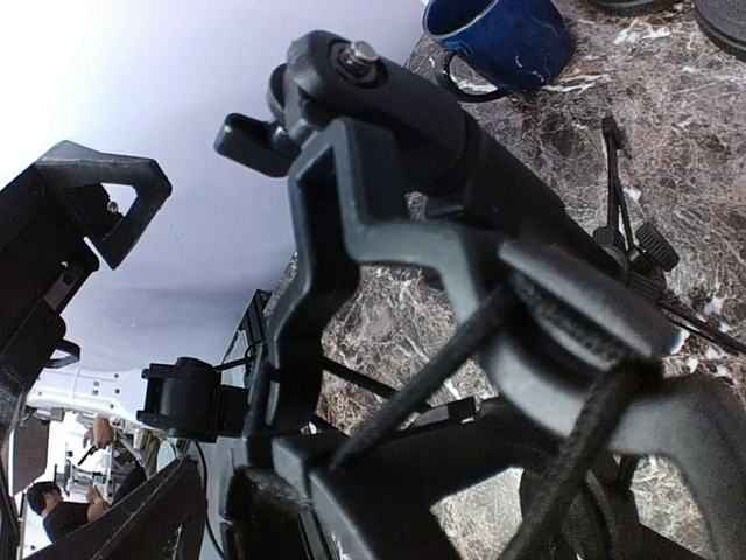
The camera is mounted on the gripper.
Operator: How far is the dark blue mug @ (514, 41) displaced sideways from the gripper fingers?
1. 10.1 centimeters left
2. 10.1 centimeters right
Robot: 2.
Operator: gripper pushed 10 centimeters where it points... still short of the dark blue mug @ (514, 41)?
1. Yes
2. No
Robot: 1.
Operator: How much higher or lower than the tool line is the dark blue mug @ (514, 41), as seen by the wrist camera?
1. 13.7 centimeters up
2. 13.7 centimeters down
Robot: 1.
